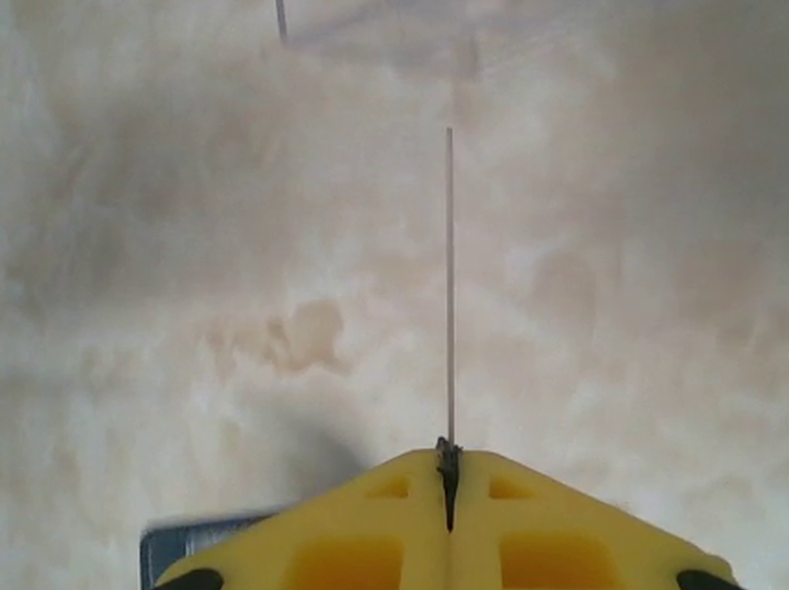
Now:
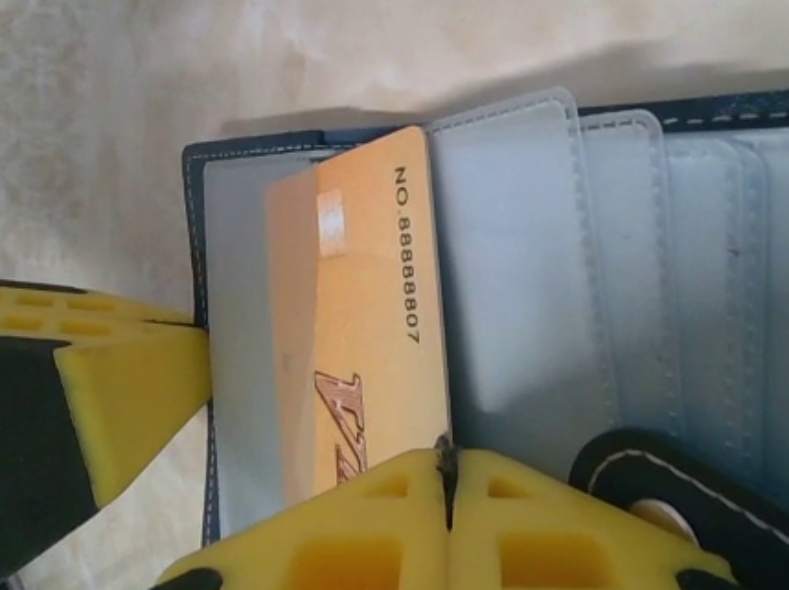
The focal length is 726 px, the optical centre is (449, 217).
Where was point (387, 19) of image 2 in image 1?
[287, 418]
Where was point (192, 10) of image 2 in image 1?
[147, 380]
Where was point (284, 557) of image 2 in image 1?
on the gripper
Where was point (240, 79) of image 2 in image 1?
[191, 431]
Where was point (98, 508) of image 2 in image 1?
out of view
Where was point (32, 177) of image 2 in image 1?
out of view
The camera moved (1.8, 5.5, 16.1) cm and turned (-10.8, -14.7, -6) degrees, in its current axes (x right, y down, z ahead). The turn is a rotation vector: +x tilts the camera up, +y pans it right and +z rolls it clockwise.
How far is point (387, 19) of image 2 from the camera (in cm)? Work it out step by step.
Match in image 1: (287, 418)
Lens distortion: small
Without the rotation = (287, 418) rotated by (10.8, 14.7, 6) degrees = (466, 265)
Shift in y = 265 - 19 = 246 px
Pixels from centre = 265 - 217 = 48 px
Depth = (focal length * move down - pixels from centre * move ahead) / shift = (726 * 5.5 - 48 * 16.1) / 246 = (3993 - 772.8) / 246 = 3220.2 / 246 = 13.1 cm
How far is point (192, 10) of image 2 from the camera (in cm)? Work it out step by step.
Match in image 1: (147, 380)
Lens distortion: small
Without the rotation = (147, 380) rotated by (10.8, 14.7, 6) degrees = (345, 214)
Shift in y = 214 - 10 = 204 px
Pixels from centre = 214 - 217 = -3 px
Depth = (focal length * move down - pixels from centre * move ahead) / shift = (726 * 5.5 - (-3) * 16.1) / 204 = (3993 - (-48.3)) / 204 = 4041.3 / 204 = 19.8 cm
